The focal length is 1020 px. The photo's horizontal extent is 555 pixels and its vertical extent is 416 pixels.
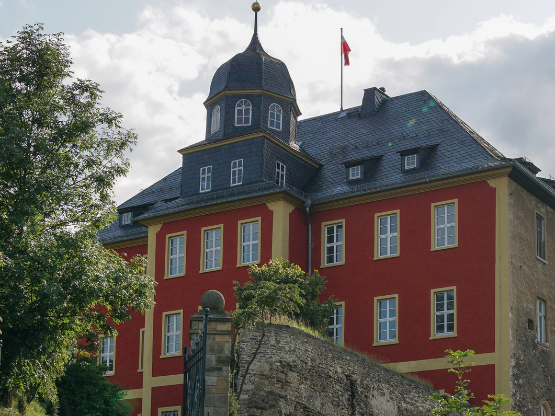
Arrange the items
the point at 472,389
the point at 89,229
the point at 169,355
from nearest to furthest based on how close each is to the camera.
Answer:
the point at 89,229
the point at 472,389
the point at 169,355

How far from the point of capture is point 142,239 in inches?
1579

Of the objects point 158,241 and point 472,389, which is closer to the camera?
point 472,389

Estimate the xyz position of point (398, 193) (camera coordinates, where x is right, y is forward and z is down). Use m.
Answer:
(3.97, 33.52, -0.49)

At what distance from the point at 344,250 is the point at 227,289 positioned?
13.8 ft

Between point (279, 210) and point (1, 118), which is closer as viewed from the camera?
point (1, 118)

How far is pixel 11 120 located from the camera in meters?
24.3

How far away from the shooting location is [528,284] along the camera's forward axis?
3208cm

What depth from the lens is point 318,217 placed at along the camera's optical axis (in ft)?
116

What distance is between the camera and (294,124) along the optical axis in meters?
38.8

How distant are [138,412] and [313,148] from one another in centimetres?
1189

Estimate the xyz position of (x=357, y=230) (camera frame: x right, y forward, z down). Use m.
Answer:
(2.68, 34.23, 0.74)

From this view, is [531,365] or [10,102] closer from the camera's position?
[10,102]

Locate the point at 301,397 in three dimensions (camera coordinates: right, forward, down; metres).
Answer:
(0.52, 22.13, 4.13)

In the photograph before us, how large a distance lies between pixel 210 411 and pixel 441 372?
15.5 metres

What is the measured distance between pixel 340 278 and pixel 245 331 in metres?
12.0

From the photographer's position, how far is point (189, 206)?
36.6 m

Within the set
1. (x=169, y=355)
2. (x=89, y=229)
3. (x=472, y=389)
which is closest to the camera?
(x=89, y=229)

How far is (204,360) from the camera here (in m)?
16.6

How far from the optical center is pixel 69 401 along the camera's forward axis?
2818cm

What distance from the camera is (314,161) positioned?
3781 centimetres

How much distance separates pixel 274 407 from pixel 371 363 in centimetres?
413

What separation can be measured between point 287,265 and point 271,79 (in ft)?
30.4
